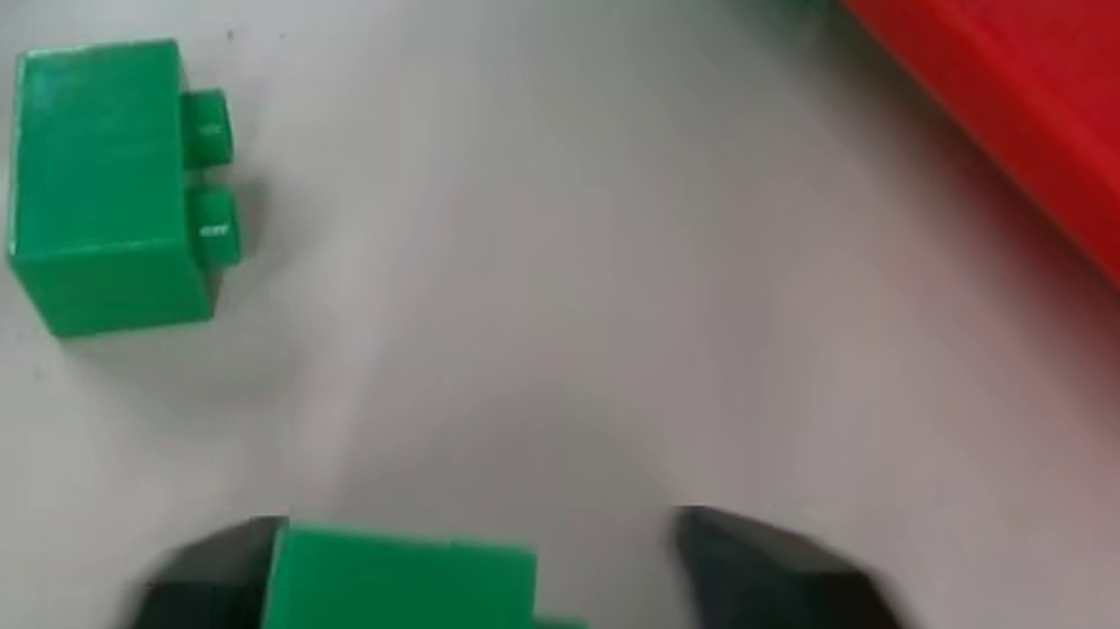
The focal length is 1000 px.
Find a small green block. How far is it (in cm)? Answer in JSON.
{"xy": [117, 237], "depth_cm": 10.2}
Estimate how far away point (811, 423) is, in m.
0.112
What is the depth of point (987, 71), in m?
0.096
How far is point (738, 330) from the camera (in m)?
0.118
